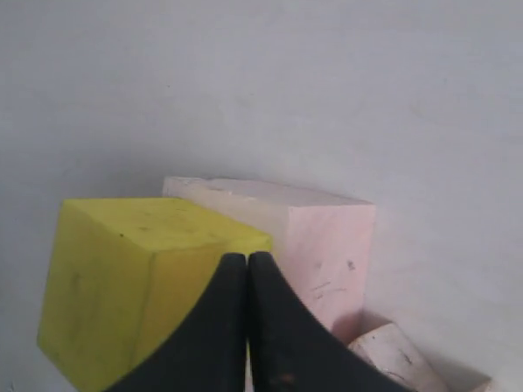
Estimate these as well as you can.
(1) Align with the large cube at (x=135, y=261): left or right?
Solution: The large cube at (x=135, y=261)? left.
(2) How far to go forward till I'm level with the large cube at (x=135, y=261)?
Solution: 0.015 metres forward.
